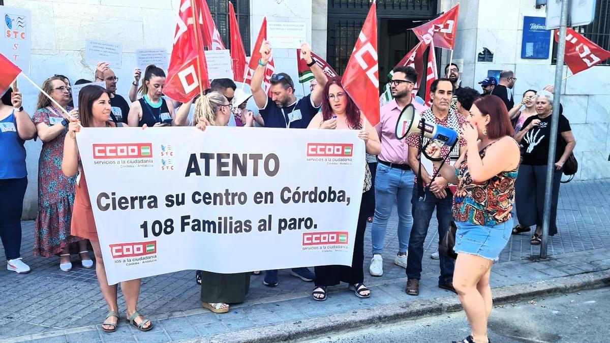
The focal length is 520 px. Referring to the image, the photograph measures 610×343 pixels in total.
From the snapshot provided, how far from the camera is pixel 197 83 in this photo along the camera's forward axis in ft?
14.5

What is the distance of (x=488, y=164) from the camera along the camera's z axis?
344cm

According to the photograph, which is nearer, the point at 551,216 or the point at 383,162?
the point at 383,162

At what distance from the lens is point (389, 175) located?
5.16 meters

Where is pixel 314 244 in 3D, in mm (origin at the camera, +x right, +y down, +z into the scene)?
(84, 618, 4391)

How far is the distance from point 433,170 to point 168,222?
234 cm

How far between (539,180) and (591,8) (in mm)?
2226

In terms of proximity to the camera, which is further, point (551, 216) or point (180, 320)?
point (551, 216)

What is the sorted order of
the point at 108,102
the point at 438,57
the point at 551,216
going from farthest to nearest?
the point at 438,57, the point at 551,216, the point at 108,102

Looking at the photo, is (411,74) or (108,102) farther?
(411,74)

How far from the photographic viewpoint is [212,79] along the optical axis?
6.07 meters

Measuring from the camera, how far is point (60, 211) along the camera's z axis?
5.35 metres

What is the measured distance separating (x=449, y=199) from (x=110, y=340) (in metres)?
3.12

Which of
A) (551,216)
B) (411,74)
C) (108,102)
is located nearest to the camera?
(108,102)

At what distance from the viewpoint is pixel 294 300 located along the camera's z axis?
4625 millimetres

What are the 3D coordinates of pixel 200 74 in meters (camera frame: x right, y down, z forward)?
(-0.88, -0.81, 4.34)

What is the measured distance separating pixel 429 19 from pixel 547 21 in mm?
4714

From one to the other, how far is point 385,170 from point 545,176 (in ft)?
8.72

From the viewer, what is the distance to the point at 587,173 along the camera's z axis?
35.6 ft

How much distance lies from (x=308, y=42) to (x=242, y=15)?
1.17 m

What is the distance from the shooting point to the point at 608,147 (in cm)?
1091

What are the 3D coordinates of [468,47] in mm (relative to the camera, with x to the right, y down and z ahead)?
(3110, -2353, 9797)

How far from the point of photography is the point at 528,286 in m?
5.08
